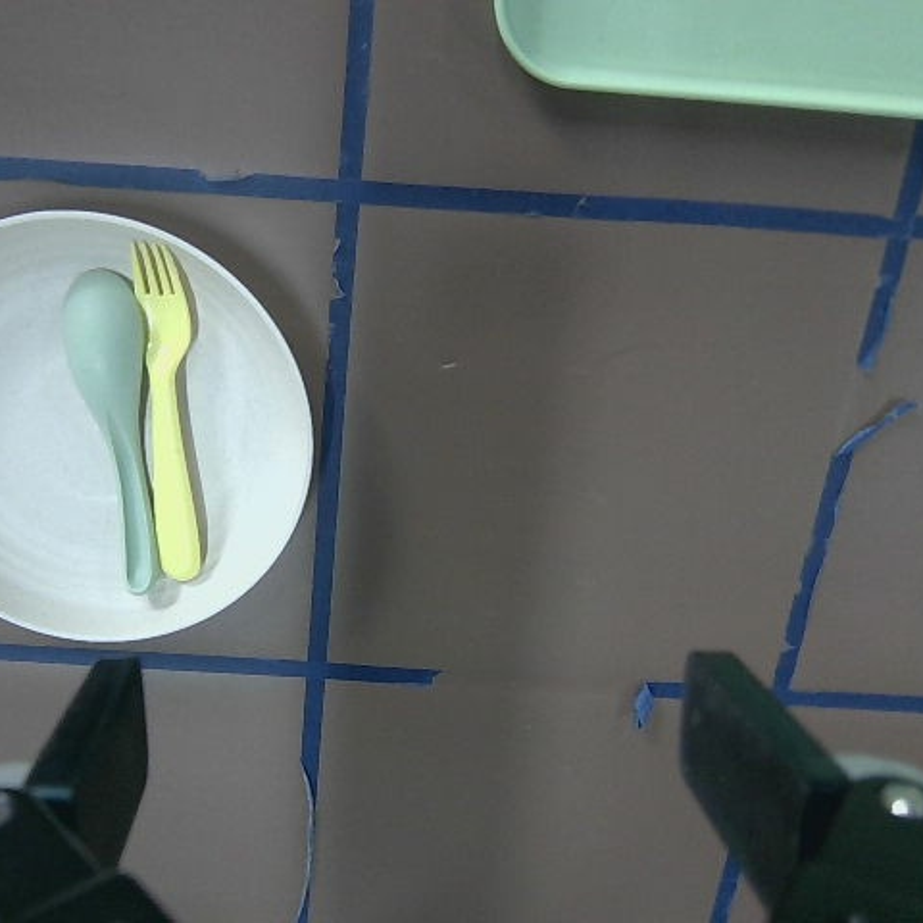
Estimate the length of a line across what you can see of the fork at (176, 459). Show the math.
Actual size ~ 15.4 cm
Endpoints: (157, 245), (187, 580)
Size in the image = sqrt((187 - 157)**2 + (580 - 245)**2) = 336 px
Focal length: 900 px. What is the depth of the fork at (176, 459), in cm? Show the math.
Depth = focal length * actual size / size in the image = 900 * 15.4 / 336 = 41.2 cm
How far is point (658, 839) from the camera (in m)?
0.494
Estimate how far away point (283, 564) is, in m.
0.445
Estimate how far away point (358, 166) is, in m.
0.381
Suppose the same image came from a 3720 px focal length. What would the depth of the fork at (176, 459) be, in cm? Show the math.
Depth = focal length * actual size / size in the image = 3720 * 15.4 / 336 = 170.5 cm
